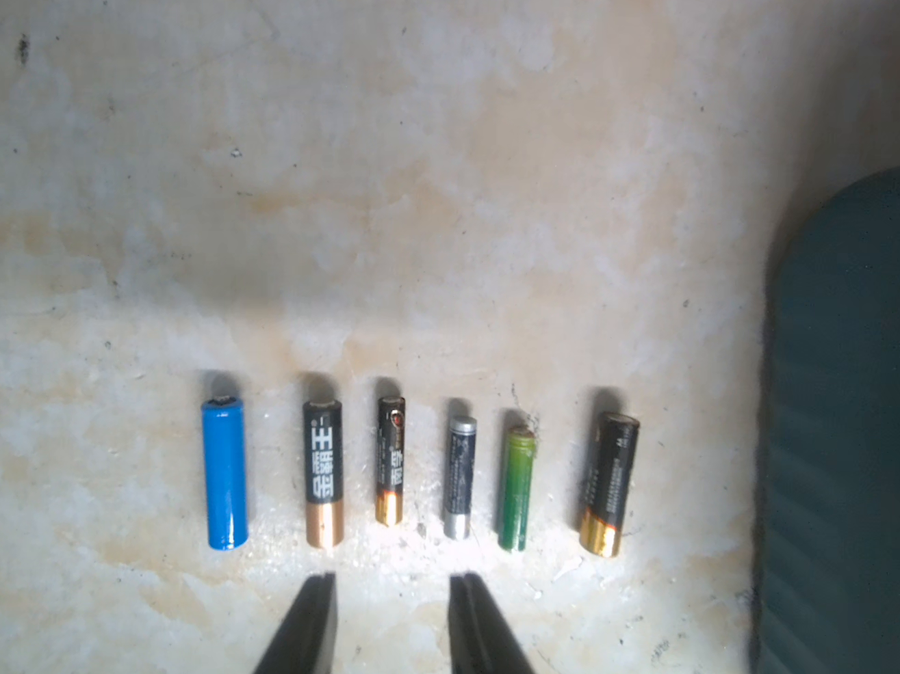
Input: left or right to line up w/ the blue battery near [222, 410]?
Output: Left, as far as I can tell.
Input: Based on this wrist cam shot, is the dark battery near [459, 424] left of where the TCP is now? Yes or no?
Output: no
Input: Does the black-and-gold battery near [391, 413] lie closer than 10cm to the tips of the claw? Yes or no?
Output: yes
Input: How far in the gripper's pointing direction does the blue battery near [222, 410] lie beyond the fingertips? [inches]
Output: 2.5in ahead.
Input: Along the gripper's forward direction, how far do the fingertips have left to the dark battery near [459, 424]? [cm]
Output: 7.1cm along the approach axis.
